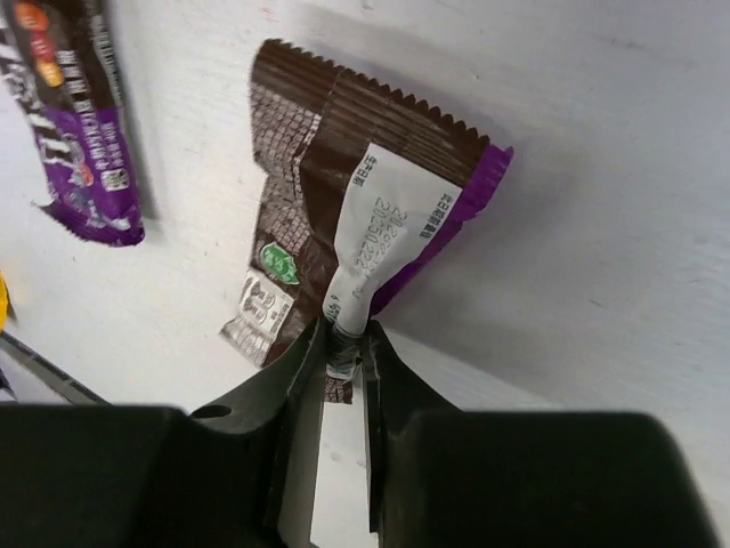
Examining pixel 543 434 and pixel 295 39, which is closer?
pixel 543 434

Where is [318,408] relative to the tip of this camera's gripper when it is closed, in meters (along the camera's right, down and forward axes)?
(-0.006, 0.016, -0.034)

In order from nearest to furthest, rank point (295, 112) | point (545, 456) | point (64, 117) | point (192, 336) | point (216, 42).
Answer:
point (545, 456), point (295, 112), point (216, 42), point (64, 117), point (192, 336)

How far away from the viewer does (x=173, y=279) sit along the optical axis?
205 mm

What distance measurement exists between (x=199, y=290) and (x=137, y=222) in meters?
0.039

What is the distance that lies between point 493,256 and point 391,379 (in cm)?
5.0

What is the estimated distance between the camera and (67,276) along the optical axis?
25.8cm

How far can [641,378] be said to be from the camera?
11.9 cm

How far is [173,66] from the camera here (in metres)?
0.144

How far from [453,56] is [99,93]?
12.2cm

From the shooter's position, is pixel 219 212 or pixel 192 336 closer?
pixel 219 212

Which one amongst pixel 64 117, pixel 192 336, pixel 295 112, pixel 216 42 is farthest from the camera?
pixel 192 336

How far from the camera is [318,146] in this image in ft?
0.365

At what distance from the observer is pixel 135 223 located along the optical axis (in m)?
0.179

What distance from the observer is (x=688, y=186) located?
0.306 feet

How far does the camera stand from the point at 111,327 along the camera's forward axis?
0.862 feet

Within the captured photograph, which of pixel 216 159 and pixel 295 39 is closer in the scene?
pixel 295 39

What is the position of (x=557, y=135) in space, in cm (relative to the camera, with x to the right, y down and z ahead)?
(4.3, -3.3, 10.0)

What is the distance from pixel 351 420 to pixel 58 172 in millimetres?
161

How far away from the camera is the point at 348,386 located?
0.160 metres

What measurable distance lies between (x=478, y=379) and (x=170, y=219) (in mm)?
137

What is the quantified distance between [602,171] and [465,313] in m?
0.055

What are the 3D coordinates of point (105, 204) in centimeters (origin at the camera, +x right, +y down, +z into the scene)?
(-10.2, -3.0, 17.3)

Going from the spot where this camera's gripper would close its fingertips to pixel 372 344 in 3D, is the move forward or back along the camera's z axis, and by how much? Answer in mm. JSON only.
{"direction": "back", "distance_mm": 31}

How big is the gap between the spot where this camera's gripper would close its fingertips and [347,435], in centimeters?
7.1

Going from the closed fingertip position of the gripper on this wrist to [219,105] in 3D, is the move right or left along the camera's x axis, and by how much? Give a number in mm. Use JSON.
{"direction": "left", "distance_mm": 41}

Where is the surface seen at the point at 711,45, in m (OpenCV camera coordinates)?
(0.063, -0.043, 0.081)
